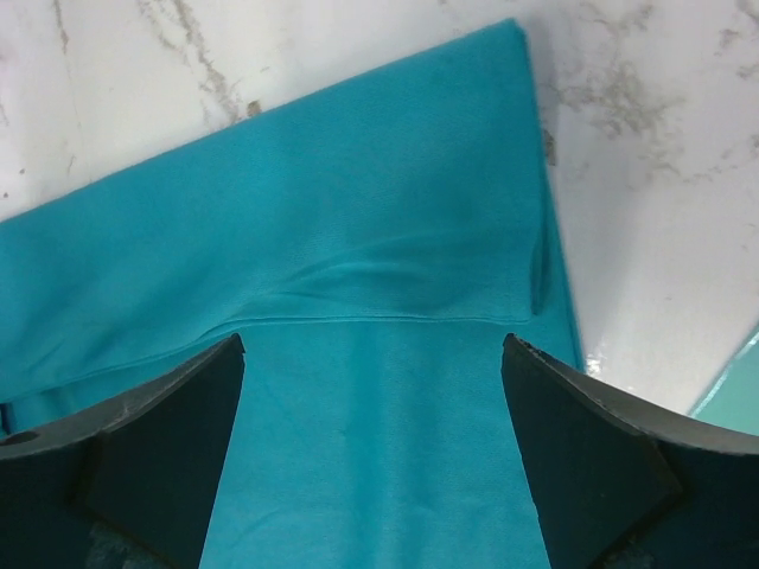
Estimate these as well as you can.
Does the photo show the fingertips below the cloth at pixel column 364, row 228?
yes
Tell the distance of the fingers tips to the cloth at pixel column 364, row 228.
roughly 0.07 m
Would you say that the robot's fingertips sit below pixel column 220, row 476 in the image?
no
